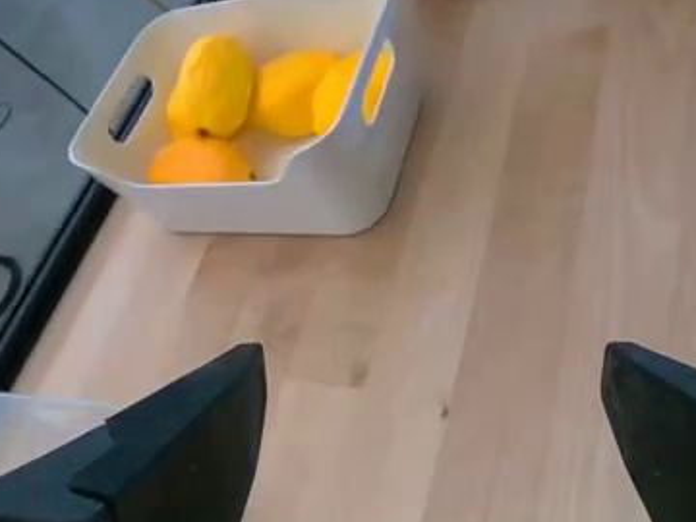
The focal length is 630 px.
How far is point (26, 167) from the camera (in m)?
2.257
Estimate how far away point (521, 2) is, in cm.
42.6
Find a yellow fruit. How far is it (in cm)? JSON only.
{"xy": [209, 95], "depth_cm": 38.4}
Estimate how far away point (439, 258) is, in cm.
33.9
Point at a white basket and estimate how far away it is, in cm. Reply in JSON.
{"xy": [321, 190], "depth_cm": 33.4}
